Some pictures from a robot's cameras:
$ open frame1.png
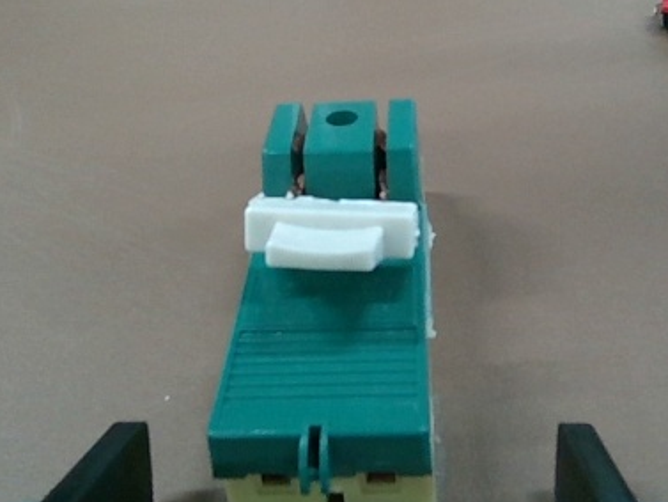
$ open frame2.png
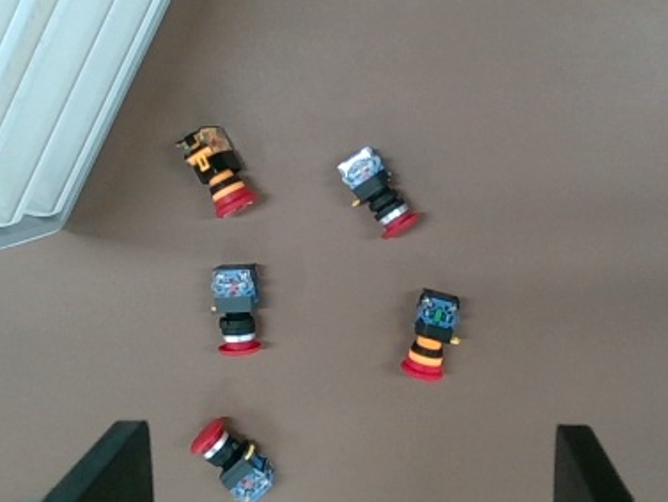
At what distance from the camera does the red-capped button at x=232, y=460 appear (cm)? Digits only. 65
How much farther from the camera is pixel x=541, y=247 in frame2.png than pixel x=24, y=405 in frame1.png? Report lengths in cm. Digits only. 42
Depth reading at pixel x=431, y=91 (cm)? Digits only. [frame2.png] 59
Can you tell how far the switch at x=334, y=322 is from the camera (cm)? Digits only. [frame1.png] 15
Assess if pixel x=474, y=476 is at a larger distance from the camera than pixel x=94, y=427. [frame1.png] no
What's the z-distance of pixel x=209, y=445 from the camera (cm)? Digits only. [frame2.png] 64
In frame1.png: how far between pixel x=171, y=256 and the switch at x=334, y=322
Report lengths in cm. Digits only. 9
